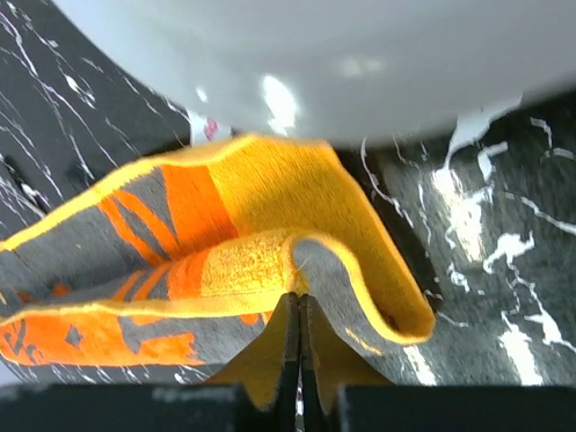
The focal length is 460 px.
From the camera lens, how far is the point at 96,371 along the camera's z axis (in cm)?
49.4

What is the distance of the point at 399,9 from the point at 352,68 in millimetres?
24

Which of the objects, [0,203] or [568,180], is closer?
[568,180]

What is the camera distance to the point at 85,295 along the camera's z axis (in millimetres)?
338

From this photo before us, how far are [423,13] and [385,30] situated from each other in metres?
0.013

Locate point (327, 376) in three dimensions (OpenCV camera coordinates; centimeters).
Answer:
(0.7, 2.9, 7.9)

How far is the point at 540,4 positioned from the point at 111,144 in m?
0.207

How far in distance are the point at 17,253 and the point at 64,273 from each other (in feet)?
0.216

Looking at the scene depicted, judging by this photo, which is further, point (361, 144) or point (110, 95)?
point (110, 95)

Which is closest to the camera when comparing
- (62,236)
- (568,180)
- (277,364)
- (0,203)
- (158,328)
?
(277,364)

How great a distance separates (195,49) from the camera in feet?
0.598

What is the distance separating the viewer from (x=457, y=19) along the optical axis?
0.420 ft

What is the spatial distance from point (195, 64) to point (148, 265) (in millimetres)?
149

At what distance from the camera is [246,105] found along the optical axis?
184 millimetres

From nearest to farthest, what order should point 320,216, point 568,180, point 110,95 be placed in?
point 568,180 → point 320,216 → point 110,95

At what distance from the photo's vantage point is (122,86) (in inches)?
8.59

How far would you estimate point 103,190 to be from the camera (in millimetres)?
272

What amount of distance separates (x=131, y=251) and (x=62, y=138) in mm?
79

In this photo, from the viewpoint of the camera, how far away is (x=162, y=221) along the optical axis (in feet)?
0.839

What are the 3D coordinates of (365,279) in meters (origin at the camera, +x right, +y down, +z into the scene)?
(0.032, 0.027, 0.187)

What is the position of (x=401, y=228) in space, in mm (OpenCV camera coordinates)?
(45, 5, 177)

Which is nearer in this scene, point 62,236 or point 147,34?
point 147,34

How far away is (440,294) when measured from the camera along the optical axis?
18.4 cm
